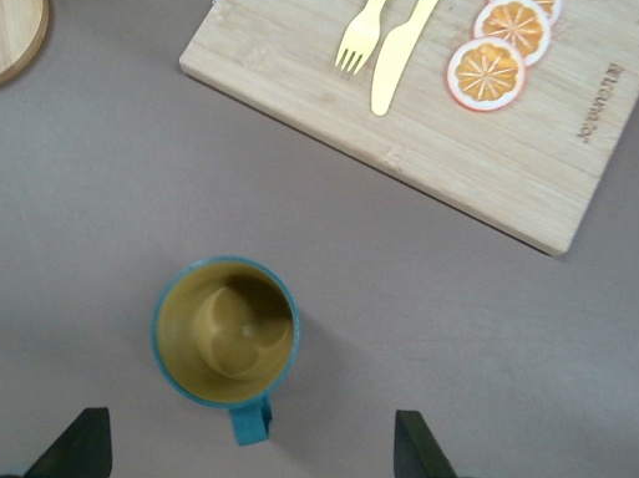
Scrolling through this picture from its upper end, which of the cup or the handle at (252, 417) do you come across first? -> The cup
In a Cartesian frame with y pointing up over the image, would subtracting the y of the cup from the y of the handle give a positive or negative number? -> Negative
